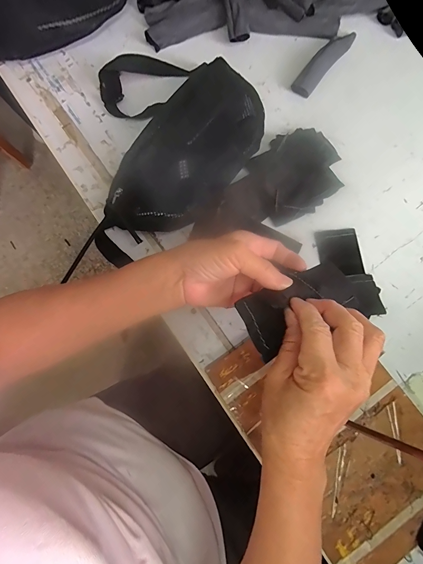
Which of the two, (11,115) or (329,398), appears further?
(11,115)

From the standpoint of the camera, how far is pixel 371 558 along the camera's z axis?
314 millimetres

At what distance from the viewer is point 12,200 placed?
133.1 cm

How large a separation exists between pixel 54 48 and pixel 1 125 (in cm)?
106.6

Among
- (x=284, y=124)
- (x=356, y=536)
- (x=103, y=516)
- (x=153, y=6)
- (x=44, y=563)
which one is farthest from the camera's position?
(x=153, y=6)

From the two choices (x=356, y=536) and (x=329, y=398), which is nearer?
(x=329, y=398)

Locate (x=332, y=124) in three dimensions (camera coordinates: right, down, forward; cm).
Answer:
(18.2, -23.7, 45.1)

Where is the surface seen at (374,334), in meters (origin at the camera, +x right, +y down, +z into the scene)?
(0.116, 0.038, 0.214)

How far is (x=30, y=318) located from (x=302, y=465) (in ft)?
0.799

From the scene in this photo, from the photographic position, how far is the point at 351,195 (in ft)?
1.371

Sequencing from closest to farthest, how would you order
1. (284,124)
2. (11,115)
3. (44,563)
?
(44,563)
(284,124)
(11,115)

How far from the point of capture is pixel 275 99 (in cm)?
46.4

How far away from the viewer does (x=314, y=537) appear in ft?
0.695

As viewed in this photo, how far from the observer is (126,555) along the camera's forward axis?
22.7cm

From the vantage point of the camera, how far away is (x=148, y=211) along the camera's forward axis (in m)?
0.363

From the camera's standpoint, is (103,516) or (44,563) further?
(103,516)

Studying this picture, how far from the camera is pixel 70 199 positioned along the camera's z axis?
1299 mm

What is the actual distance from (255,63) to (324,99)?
0.413 ft

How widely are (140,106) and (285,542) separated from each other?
53.7 centimetres

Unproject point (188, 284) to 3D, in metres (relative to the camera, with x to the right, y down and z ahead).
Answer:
(-0.020, 0.003, 0.259)

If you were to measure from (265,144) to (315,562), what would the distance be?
1.499 feet

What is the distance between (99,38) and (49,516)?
0.631 m

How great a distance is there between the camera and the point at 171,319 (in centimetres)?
38.5
